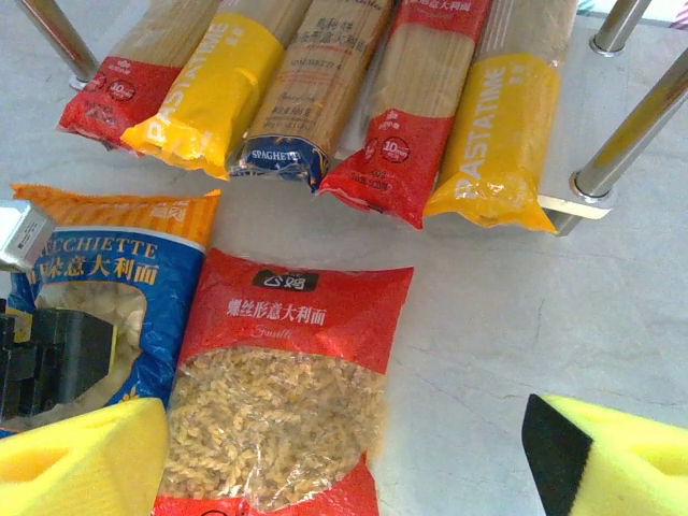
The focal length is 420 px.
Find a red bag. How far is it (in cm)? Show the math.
Location: (277, 407)
Edge pixels: (178, 376), (383, 406)
Span in the image = sqrt((383 - 178)**2 + (406 - 376)**2) = 207 px
Real span ~ 15.4 cm
Distance from the camera = focal length * real span / span in the image = 420 * 15.4 / 207 = 31.2 cm
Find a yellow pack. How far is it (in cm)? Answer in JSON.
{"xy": [209, 108], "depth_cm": 32.9}
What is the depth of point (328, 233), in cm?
39.2
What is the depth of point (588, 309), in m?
0.348
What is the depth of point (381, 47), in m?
0.380
